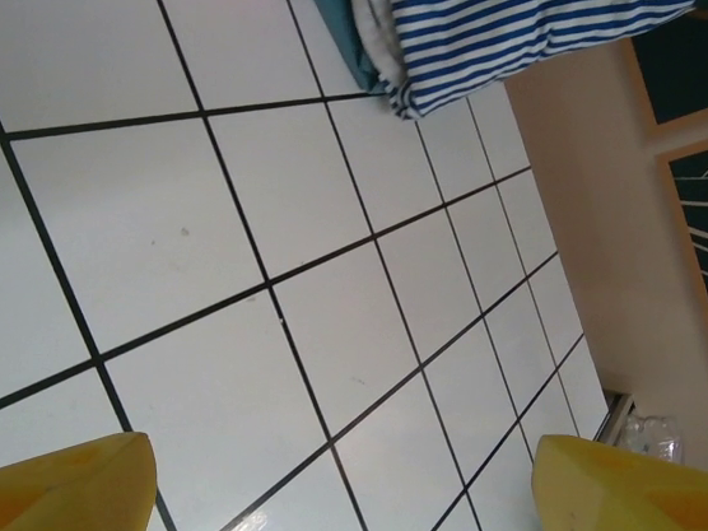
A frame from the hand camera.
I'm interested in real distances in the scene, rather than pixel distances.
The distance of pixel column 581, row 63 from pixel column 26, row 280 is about 0.589 metres.
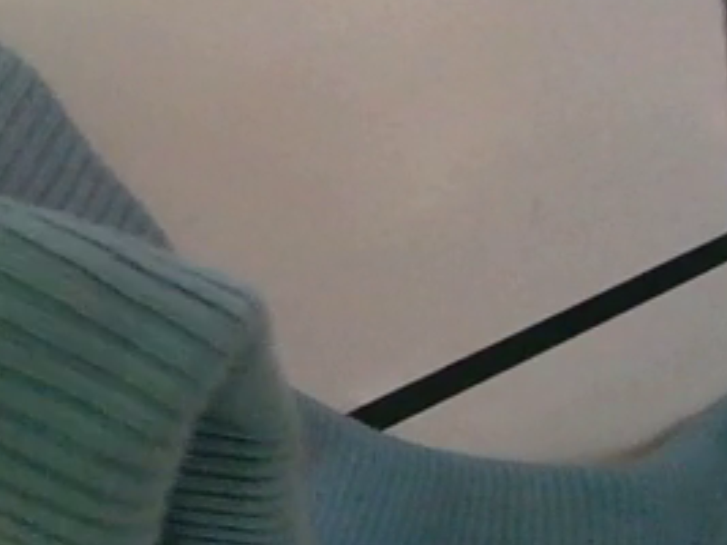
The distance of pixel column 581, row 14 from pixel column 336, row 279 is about 0.043 metres.
